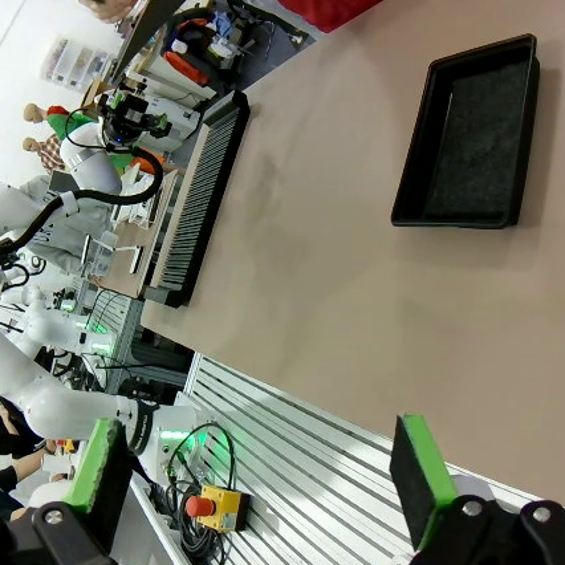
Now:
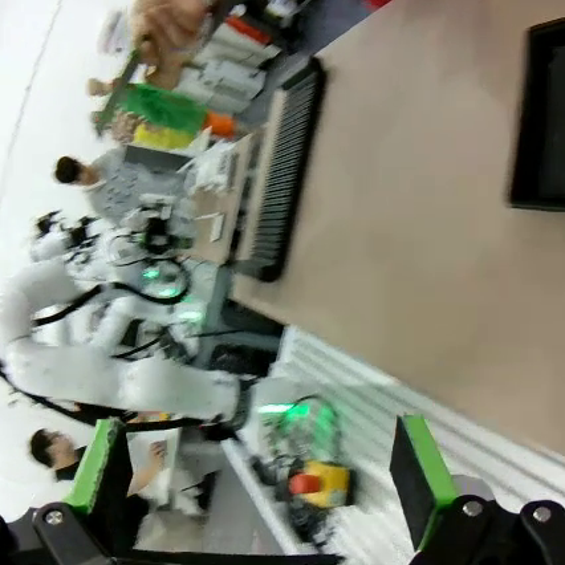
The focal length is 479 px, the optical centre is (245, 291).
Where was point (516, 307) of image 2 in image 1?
[400, 318]
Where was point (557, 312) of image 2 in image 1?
[438, 321]
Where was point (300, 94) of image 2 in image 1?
[222, 129]
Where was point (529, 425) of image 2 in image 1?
hidden
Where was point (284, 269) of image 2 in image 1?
[192, 295]
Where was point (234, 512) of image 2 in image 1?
[132, 539]
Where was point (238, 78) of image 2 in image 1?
[173, 117]
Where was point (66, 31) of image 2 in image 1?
[13, 53]
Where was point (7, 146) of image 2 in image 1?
out of view
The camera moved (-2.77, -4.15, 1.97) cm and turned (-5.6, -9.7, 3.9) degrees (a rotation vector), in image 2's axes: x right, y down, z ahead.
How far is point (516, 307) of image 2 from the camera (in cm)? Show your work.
Match in image 1: (400, 318)
Lens distortion: too large to triangulate
Depth by eye: about 38.4 cm
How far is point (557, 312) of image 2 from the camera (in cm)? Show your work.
Match in image 1: (438, 321)
Lens distortion: too large to triangulate
Depth by eye: about 33.9 cm
